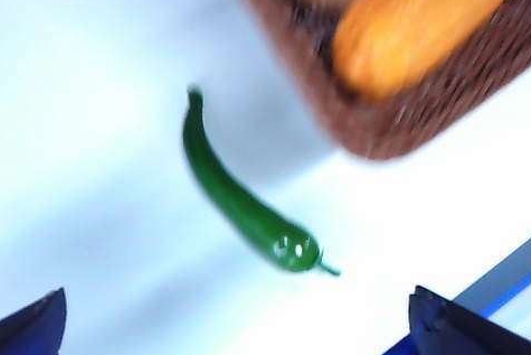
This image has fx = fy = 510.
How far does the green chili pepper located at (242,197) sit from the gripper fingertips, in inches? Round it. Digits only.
8
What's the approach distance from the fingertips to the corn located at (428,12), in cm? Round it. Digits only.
17
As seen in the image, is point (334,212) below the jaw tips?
no
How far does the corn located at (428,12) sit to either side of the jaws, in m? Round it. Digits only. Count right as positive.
0.10
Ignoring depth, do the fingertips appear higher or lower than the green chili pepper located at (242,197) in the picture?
lower
